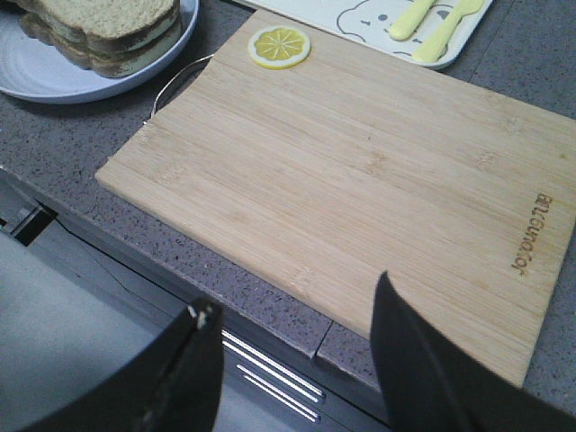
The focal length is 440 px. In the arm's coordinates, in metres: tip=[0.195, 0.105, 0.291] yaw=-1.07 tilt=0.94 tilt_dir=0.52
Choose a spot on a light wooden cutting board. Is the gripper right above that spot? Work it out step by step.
Light wooden cutting board: at (330, 171)
Spot straight below the gripper: (305, 422)
Gap right in the image ~ 0.027 m
Gap up in the image ~ 0.174 m
Image right, in the arm's axes = (cos(yaw), sin(yaw)) = (cos(-1.07), sin(-1.07)) = (0.480, -0.877)
Image up, in the arm's axes = (-sin(yaw), cos(yaw)) = (0.877, 0.480)
Move = gap right * image right + gap up * image up = 0.027 * (0.480, -0.877) + 0.174 * (0.877, 0.480) = (0.166, 0.060) m
New position = tip + move = (0.195, 0.105) + (0.166, 0.060) = (0.361, 0.165) m
Length of the move = sqrt(0.166**2 + 0.060**2) = 0.177 m
Lined up (within 0.02 m)? 0.177 >= 0.02, so no
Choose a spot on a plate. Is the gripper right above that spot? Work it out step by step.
Plate: at (37, 74)
Spot straight below the gripper: (305, 422)
Gap right in the image ~ -0.247 m
Gap up in the image ~ 0.311 m
Image right, in the arm's axes = (cos(yaw), sin(yaw)) = (cos(-1.07), sin(-1.07)) = (0.480, -0.877)
Image up, in the arm's axes = (-sin(yaw), cos(yaw)) = (0.877, 0.480)
Move = gap right * image right + gap up * image up = -0.247 * (0.480, -0.877) + 0.311 * (0.877, 0.480) = (0.154, 0.366) m
New position = tip + move = (0.195, 0.105) + (0.154, 0.366) = (0.349, 0.471) m
Length of the move = sqrt(0.154**2 + 0.366**2) = 0.397 m
Lined up (within 0.02 m)? 0.397 >= 0.02, so no
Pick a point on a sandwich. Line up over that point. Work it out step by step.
Sandwich: at (112, 38)
Spot straight below the gripper: (305, 422)
Gap right in the image ~ -0.153 m
Gap up in the image ~ 0.296 m
Image right, in the arm's axes = (cos(yaw), sin(yaw)) = (cos(-1.07), sin(-1.07)) = (0.480, -0.877)
Image up, in the arm's axes = (-sin(yaw), cos(yaw)) = (0.877, 0.480)
Move = gap right * image right + gap up * image up = -0.153 * (0.480, -0.877) + 0.296 * (0.877, 0.480) = (0.186, 0.276) m
New position = tip + move = (0.195, 0.105) + (0.186, 0.276) = (0.381, 0.381) m
Length of the move = sqrt(0.186**2 + 0.276**2) = 0.333 m
Lined up before moving (within 0.02 m)? 0.333 >= 0.02, so no
